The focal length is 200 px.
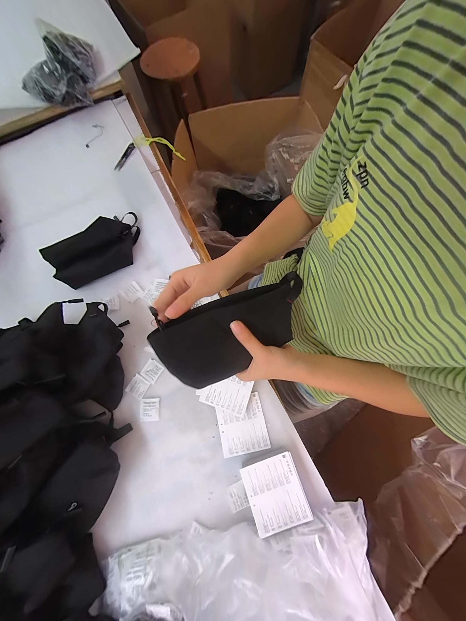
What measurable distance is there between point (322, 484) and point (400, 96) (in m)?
0.527

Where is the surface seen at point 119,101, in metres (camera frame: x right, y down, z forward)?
(-0.362, -0.666, 0.624)

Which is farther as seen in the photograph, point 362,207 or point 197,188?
point 197,188

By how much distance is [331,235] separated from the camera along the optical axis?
0.253 meters

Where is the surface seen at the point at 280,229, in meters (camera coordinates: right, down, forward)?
(0.079, -0.135, 0.327)

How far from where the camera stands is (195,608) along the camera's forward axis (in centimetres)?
26.4

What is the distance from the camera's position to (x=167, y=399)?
1.313 ft

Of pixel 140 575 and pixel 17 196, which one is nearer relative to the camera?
pixel 140 575

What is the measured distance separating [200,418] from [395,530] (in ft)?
2.109

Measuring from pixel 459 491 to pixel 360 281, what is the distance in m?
0.675

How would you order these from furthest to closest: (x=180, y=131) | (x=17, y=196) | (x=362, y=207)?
(x=180, y=131) > (x=17, y=196) > (x=362, y=207)

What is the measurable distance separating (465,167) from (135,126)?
791mm

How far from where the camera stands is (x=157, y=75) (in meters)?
0.936

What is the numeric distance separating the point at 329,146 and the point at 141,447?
56.8 centimetres

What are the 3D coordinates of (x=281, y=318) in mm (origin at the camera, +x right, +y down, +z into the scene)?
(68, 11, 276)

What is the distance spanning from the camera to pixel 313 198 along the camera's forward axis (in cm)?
30.2

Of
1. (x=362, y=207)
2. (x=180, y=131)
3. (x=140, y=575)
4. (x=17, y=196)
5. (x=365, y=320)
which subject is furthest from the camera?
(x=180, y=131)

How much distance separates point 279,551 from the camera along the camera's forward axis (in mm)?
294

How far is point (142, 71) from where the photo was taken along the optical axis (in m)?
0.959

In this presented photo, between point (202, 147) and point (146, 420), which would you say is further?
point (202, 147)

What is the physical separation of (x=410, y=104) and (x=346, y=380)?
11.56 inches

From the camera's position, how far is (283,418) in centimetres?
38.8

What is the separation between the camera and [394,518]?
21.00 inches
